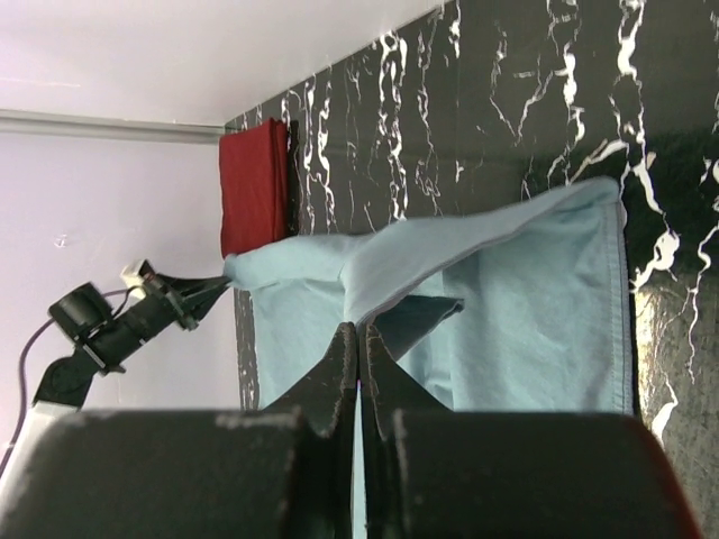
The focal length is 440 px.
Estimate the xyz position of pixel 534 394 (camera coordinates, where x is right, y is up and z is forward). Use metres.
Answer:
(0.118, -0.084, 0.304)

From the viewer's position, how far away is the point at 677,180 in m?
0.224

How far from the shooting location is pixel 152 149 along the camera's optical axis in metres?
0.794

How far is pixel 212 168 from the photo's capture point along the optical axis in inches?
33.76

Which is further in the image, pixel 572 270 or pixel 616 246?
pixel 572 270

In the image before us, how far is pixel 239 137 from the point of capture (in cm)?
69.2

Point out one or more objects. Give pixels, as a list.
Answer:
- cloth (448,270)

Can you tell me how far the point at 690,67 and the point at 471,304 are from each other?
7.49 inches

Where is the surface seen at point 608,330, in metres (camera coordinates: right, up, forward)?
(0.144, -0.033, 0.258)

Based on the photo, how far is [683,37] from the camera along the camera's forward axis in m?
0.217

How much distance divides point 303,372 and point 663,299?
1.567 feet

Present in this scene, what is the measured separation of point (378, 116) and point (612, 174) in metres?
0.241

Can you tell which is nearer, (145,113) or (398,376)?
(398,376)

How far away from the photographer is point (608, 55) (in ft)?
0.807

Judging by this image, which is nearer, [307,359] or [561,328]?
[561,328]

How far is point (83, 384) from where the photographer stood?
595 mm

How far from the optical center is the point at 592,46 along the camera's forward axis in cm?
25.3

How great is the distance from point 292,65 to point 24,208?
1.743 ft
